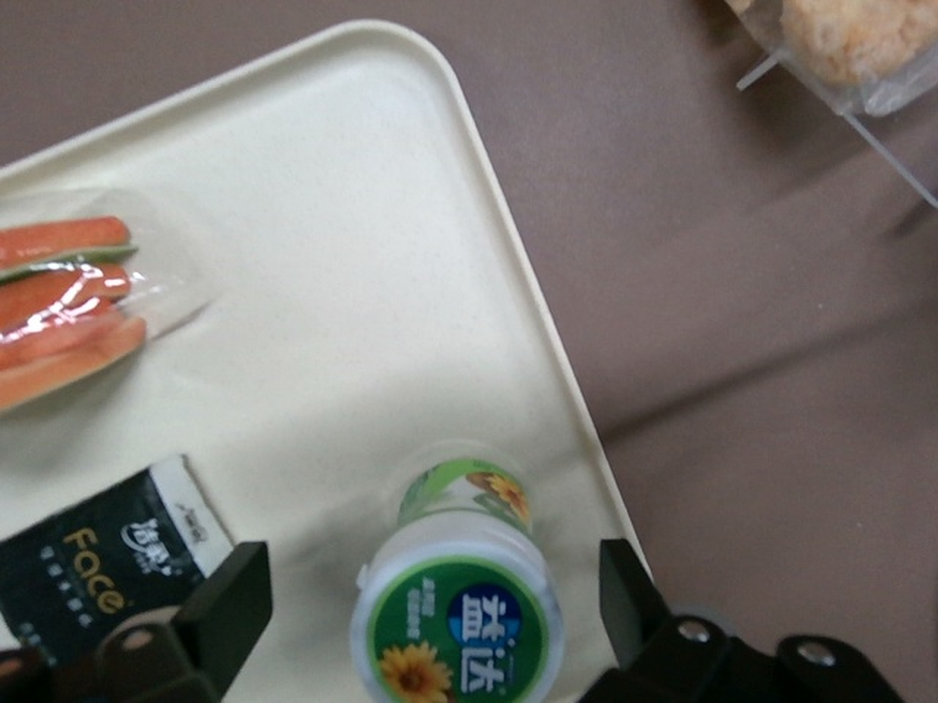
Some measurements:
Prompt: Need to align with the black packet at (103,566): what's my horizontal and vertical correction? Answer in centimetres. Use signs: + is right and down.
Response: (-12.2, +2.7)

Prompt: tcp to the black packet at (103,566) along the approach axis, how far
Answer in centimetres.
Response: 3.8

